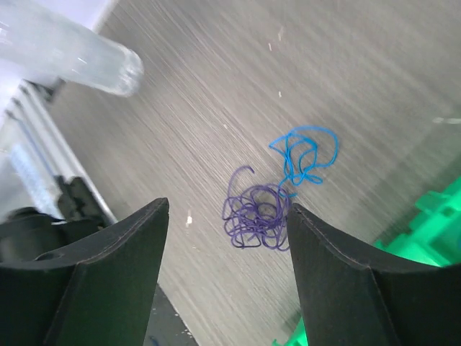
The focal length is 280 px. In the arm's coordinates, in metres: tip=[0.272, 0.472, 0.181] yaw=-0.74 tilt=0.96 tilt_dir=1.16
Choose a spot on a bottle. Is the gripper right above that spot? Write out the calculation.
Bottle: pixel (40, 40)
Where the gripper would land: (294, 191)
Offset right in the picture: about -0.221 m
Offset up in the picture: about 0.147 m
Picture right, in the arm's axes = (cos(yaw), sin(yaw)) = (cos(-0.74), sin(-0.74)) = (0.738, -0.674)
Picture up, in the arm's axes = (-sin(yaw), cos(yaw)) = (0.674, 0.738)
Move = offset right * picture right + offset up * picture up = -0.221 * (0.738, -0.674) + 0.147 * (0.674, 0.738) = (-0.064, 0.257) m
New position = tip + move = (0.272, 0.472) + (-0.064, 0.257) = (0.208, 0.729) m
Distance to move = sqrt((-0.064)^2 + 0.257^2) = 0.265 m
Lined up (within 0.02 m)? 0.265 >= 0.02, so no
